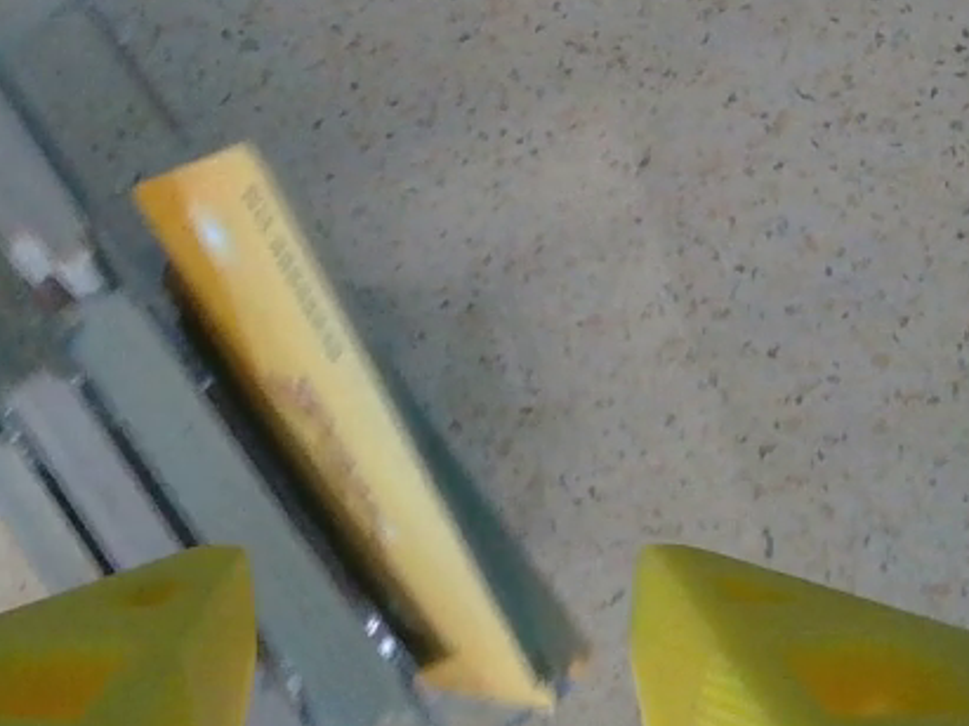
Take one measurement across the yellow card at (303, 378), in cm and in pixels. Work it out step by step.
Physical size ≈ 9.3 cm
Opposite edges: (187, 165), (477, 697)
Size in the image = √((477 − 187)² + (697 − 165)²) = 606 px
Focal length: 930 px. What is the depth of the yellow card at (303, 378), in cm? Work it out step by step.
Distance = focal length × physical size ÷ size in the image = 930 × 9.3 ÷ 606 = 14.3 cm
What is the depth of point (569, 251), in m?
0.25
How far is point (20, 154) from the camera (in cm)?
15.4
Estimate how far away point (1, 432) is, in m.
0.20
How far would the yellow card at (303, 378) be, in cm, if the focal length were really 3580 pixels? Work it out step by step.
Distance = focal length × physical size ÷ size in the image = 3580 × 9.3 ÷ 606 = 54.9 cm
